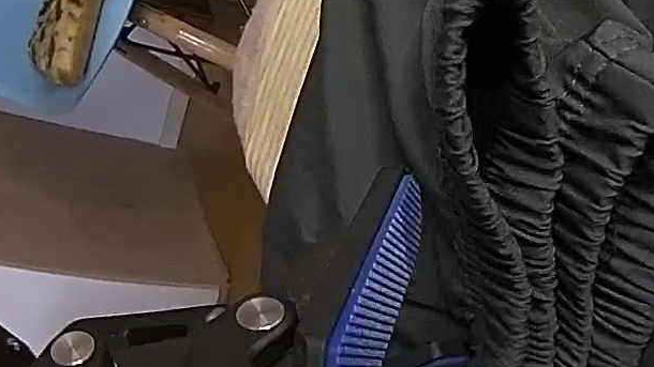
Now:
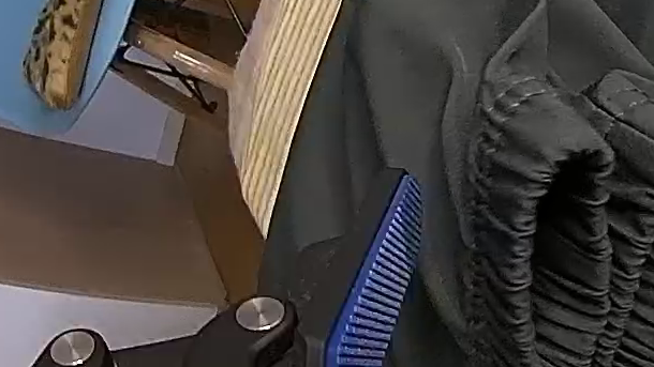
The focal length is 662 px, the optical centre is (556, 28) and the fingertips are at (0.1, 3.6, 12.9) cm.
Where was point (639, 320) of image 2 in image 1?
[627, 259]
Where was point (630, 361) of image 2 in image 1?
[619, 300]
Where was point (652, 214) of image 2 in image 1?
[634, 147]
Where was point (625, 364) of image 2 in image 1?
[614, 303]
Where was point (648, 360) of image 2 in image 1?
[636, 299]
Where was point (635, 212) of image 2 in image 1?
[617, 146]
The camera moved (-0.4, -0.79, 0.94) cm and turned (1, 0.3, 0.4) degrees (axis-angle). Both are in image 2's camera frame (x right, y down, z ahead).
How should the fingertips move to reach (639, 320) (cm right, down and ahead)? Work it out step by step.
In image 1: (627, 259)
Lens distortion: too large to triangulate
Estimated depth ≈ 12.5 cm
Right of the camera ≈ 1.7 cm
Down from the camera ≈ 6.0 cm
From the fingertips = (right, down, depth) - fingertips = (1.7, 6.0, 12.5) - (0.1, 3.6, 12.9) = (1.6, 2.4, -0.4) cm
If I closed now, would that point be between the fingertips? no
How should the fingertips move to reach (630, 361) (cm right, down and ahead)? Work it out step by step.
In image 1: (619, 300)
Lens distortion: too large to triangulate
Estimated depth ≈ 12.6 cm
Right of the camera ≈ 1.6 cm
Down from the camera ≈ 7.0 cm
From the fingertips = (right, down, depth) - fingertips = (1.6, 7.0, 12.6) - (0.1, 3.6, 12.9) = (1.5, 3.4, -0.3) cm
If I closed now, would that point be between the fingertips? no
